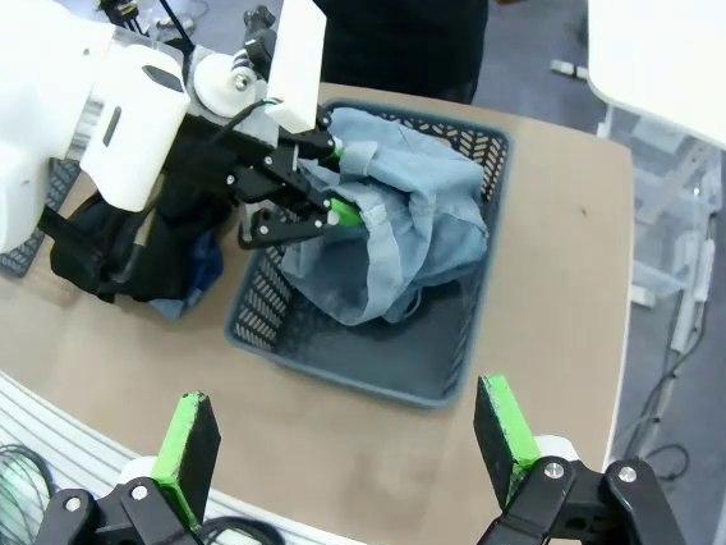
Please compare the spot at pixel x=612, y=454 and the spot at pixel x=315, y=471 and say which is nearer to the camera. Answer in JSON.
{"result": "spot at pixel x=315, y=471"}
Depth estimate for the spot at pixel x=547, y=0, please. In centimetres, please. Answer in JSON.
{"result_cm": 207.4}
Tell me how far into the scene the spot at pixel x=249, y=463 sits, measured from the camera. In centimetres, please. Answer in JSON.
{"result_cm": 48.1}
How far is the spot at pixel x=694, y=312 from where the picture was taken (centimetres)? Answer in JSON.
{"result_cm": 135.4}
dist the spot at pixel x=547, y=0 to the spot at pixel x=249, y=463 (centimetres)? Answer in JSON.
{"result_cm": 257.2}
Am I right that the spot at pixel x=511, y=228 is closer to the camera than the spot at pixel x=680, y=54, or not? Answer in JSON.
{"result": true}
